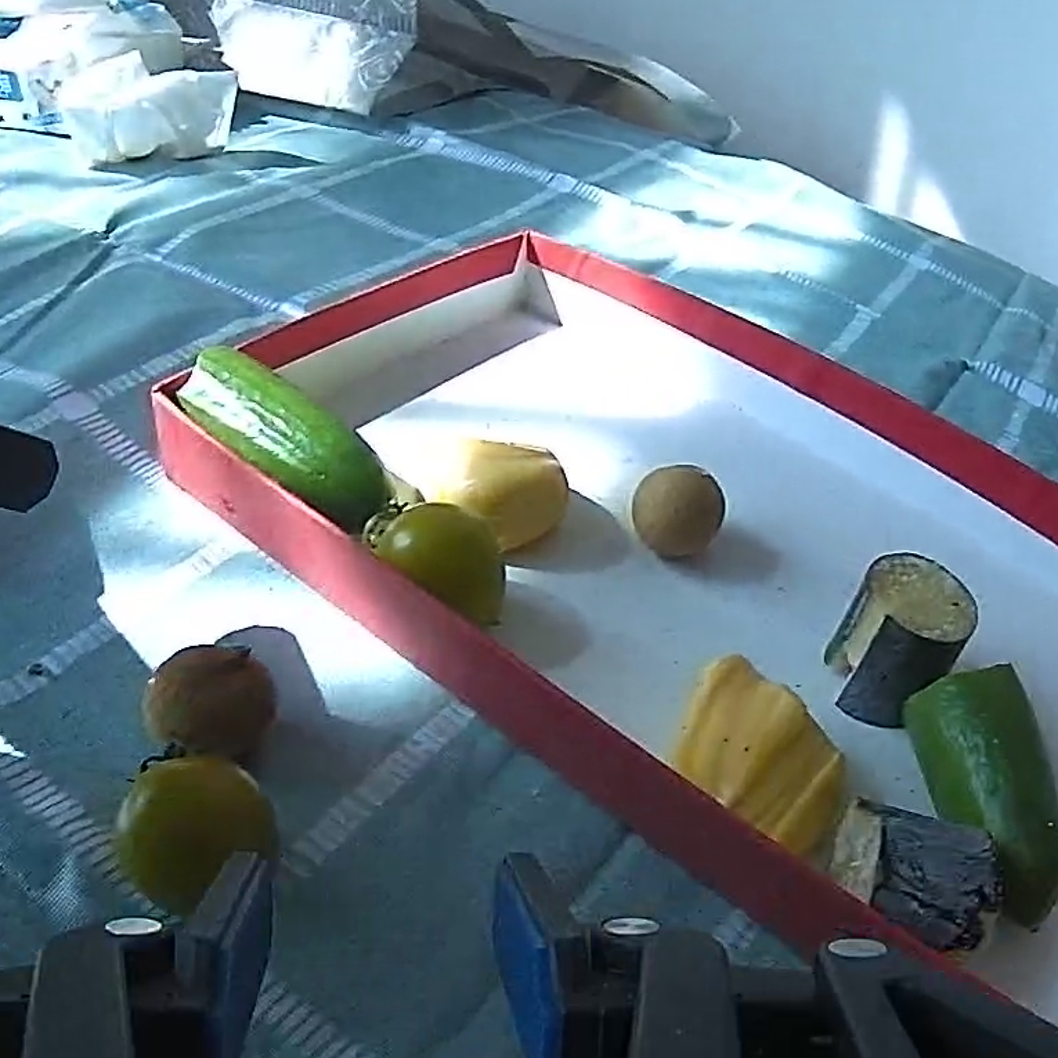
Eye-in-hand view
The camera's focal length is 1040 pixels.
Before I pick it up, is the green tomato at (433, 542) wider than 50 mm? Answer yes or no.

no

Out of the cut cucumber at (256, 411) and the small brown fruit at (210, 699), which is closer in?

Between the cut cucumber at (256, 411) and the small brown fruit at (210, 699), the one that comes first in depth is the small brown fruit.

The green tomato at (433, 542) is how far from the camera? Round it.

In camera coordinates, the green tomato at (433, 542) has a depth of 26 cm.

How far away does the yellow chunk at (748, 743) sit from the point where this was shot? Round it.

From the lens, the yellow chunk at (748, 743) is about 22 cm away.

